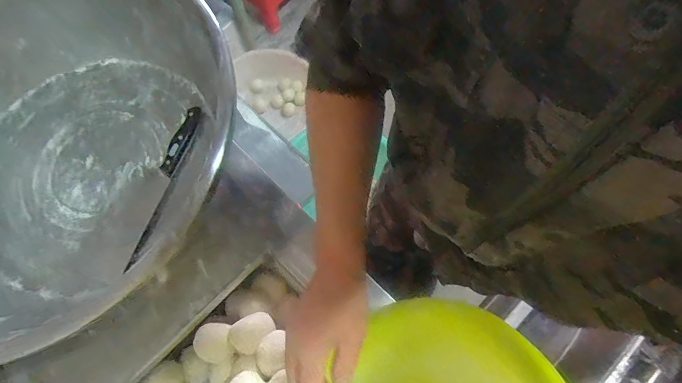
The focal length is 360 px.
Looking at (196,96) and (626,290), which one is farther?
(196,96)

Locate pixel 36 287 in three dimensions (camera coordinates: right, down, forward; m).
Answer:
(-0.454, 0.143, 0.531)

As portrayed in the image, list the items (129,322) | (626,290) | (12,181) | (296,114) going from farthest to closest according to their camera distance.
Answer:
1. (296,114)
2. (12,181)
3. (129,322)
4. (626,290)

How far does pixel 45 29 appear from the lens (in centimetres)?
53.9

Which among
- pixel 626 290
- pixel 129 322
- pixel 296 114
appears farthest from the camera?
pixel 296 114

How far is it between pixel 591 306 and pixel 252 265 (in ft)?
1.389

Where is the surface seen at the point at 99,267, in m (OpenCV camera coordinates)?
(-0.365, 0.115, 0.538)

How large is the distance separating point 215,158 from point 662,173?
0.374 metres

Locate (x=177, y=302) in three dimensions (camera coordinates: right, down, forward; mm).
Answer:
(-244, 167, 533)

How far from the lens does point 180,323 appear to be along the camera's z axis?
1.738 ft

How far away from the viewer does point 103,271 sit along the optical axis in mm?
534

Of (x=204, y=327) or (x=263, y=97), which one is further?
(x=263, y=97)

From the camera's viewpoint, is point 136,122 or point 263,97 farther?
point 263,97

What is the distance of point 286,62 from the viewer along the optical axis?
1667mm

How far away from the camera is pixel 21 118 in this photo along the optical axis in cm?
60.3

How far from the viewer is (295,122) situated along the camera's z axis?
5.053ft

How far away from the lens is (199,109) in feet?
1.972

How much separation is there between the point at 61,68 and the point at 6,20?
112 mm

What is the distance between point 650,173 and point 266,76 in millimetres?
1620

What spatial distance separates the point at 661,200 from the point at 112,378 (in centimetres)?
62.2

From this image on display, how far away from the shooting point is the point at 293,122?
5.099 ft

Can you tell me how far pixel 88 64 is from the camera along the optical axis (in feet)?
2.049

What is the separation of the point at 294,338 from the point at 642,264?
39.1 centimetres
